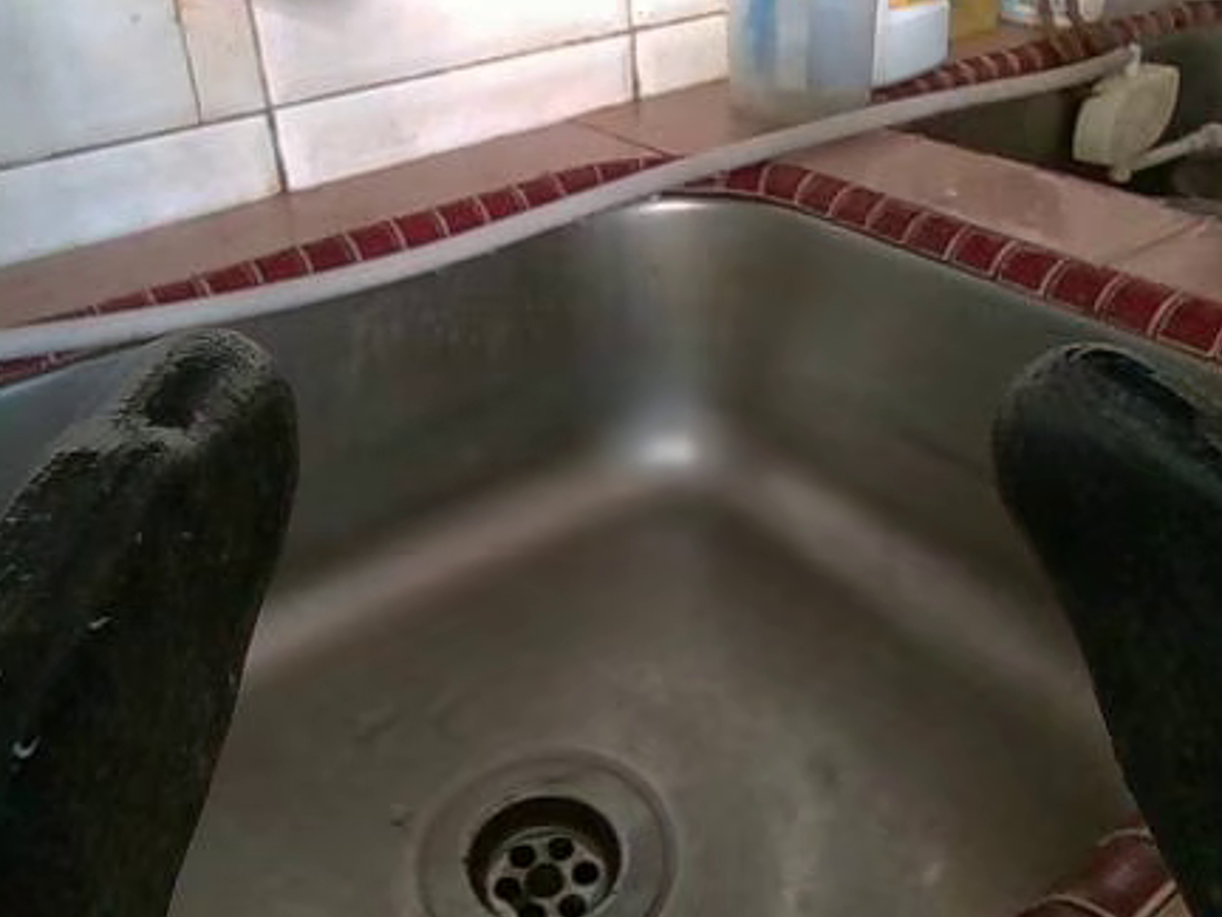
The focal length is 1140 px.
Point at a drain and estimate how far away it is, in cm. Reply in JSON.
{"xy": [544, 858], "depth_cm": 38.5}
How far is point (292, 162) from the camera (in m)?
0.49
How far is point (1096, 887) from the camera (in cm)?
18.0
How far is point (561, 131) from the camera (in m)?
0.54
